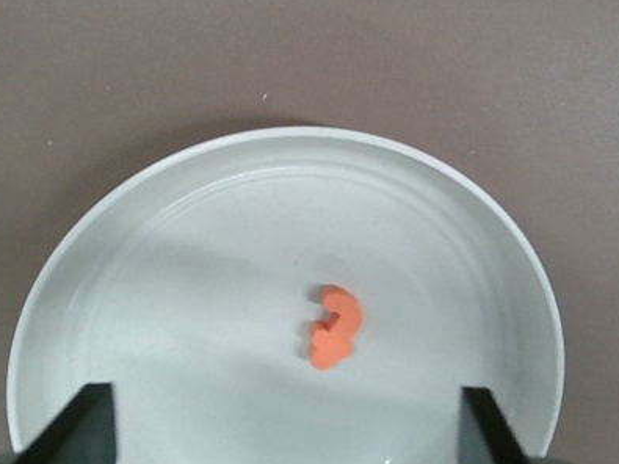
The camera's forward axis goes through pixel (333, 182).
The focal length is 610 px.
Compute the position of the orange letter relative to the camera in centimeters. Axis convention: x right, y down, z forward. 0.1, 5.5, 22.8
